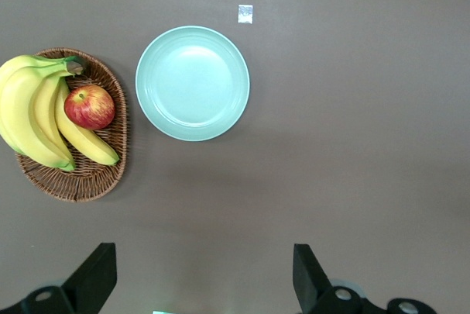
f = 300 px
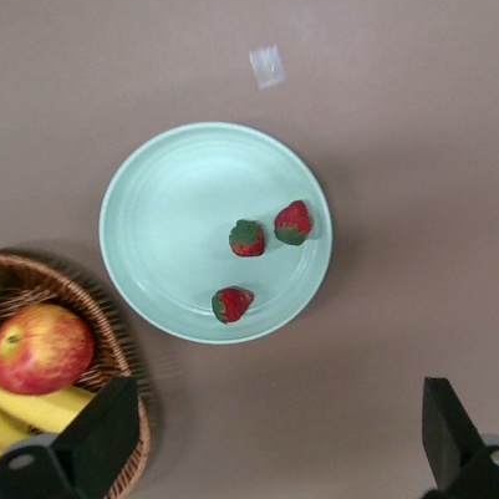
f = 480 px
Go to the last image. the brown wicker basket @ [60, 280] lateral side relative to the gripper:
left
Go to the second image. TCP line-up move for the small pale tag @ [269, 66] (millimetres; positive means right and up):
-27, +158
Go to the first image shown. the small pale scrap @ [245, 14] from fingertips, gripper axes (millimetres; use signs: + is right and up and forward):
+45, +240, +371
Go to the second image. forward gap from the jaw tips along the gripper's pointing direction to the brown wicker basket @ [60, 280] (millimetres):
240
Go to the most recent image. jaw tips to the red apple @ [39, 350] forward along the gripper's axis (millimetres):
208
